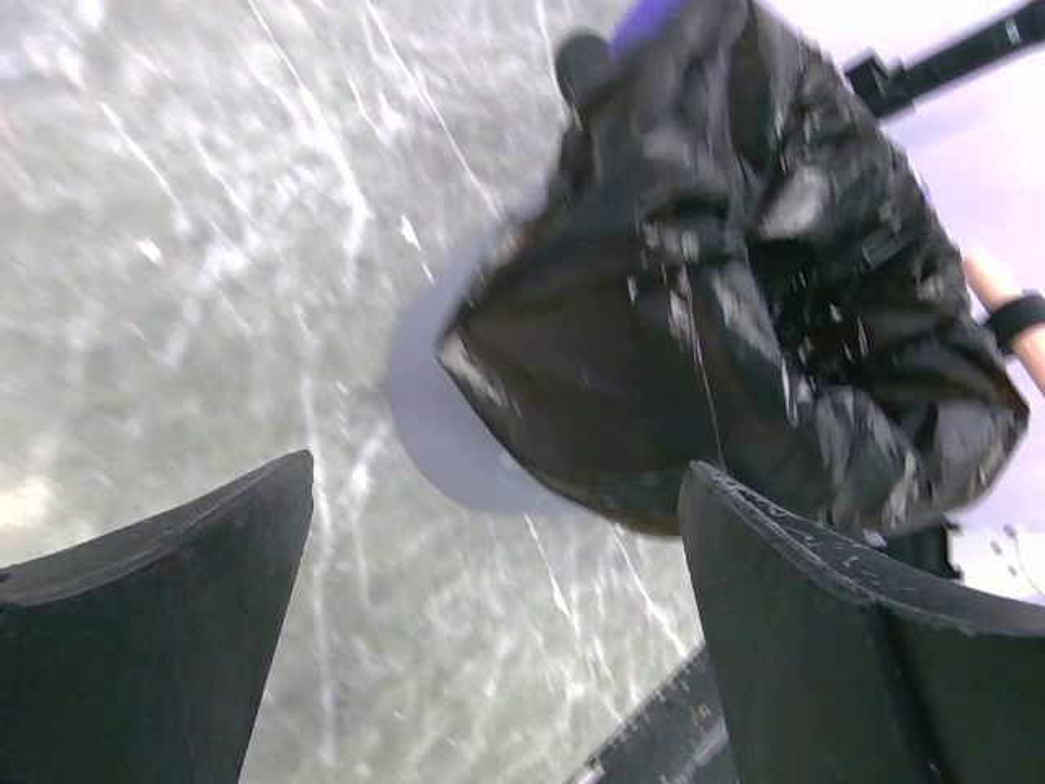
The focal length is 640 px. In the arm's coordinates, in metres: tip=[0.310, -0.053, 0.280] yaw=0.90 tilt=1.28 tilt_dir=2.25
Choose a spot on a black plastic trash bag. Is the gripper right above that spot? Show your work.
Black plastic trash bag: at (730, 293)
Where the gripper would land: (228, 550)
Offset right in the picture ≈ 0.085 m
Offset up in the picture ≈ 0.070 m
Picture right, in the arm's axes = (cos(yaw), sin(yaw)) = (cos(0.90), sin(0.90)) = (0.622, 0.783)
Picture up, in the arm's axes = (-sin(yaw), cos(yaw)) = (-0.783, 0.622)
Move = offset right × picture right + offset up × picture up = 0.085 × (0.622, 0.783) + 0.070 × (-0.783, 0.622) = (-0.002, 0.110) m
Goal = tip + move = (0.310, -0.053) + (-0.002, 0.110) = (0.308, 0.057) m
Distance to move = √((-0.002)² + 0.110²) = 0.110 m
Lined up (within 0.02 m)? 0.110 ≥ 0.02, so no
